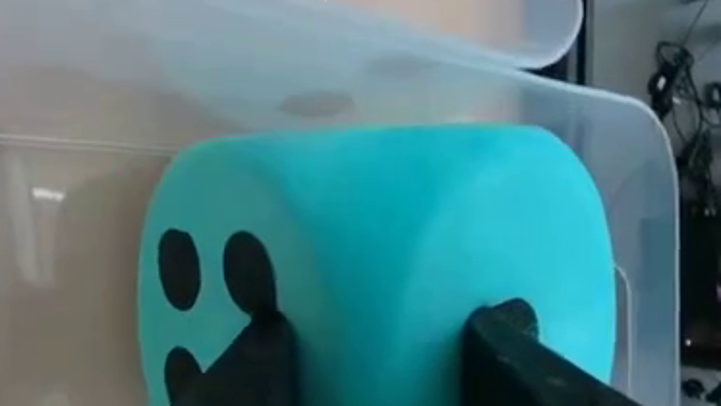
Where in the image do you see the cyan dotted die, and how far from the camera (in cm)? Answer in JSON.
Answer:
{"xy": [374, 246], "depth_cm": 9.2}

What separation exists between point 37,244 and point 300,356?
82 mm

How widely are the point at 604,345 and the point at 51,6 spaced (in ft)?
0.469

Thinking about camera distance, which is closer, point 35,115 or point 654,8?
point 35,115

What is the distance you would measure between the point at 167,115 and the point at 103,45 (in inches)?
0.89

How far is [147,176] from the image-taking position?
0.158 m

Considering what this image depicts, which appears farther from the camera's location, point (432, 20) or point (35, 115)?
point (432, 20)

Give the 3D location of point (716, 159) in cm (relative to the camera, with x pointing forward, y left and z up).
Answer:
(253.6, -138.8, 16.8)

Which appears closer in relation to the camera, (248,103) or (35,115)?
(35,115)

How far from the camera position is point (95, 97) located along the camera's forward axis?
149mm

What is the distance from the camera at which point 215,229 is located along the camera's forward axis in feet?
0.366

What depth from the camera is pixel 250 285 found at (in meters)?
0.103

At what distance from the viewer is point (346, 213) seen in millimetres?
94

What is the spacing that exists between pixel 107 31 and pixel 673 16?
8.682ft

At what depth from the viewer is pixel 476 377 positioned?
0.093m

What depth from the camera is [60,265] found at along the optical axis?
14.2 centimetres

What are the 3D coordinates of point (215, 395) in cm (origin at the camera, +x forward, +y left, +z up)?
(7.1, 1.7, -2.2)

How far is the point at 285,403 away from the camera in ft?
0.268
